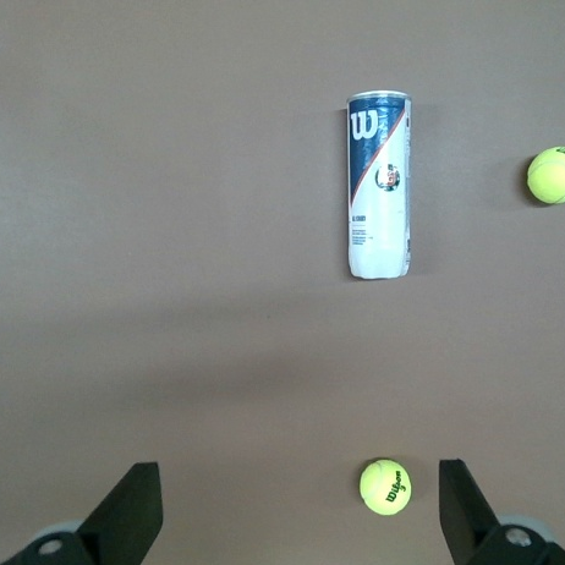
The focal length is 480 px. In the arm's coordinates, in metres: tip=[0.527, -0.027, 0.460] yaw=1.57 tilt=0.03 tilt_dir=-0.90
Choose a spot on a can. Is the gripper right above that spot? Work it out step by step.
Can: pixel (379, 115)
Going straight down, the gripper lands at: (328, 292)
Error right in the image: about 0.061 m
Error up in the image: about 0.208 m
Image right, in the arm's axes = (cos(yaw), sin(yaw)) = (cos(1.57), sin(1.57)) = (0.001, 1.000)
Image up, in the arm's axes = (-sin(yaw), cos(yaw)) = (-1.000, 0.001)
Move = error right * image right + error up * image up = 0.061 * (0.001, 1.000) + 0.208 * (-1.000, 0.001) = (-0.208, 0.061) m
Goal = tip + move = (0.527, -0.027) + (-0.208, 0.061) = (0.319, 0.034) m
Length of the move = sqrt((-0.208)^2 + 0.061^2) = 0.217 m
Lined up (within 0.02 m)? 0.217 >= 0.02, so no
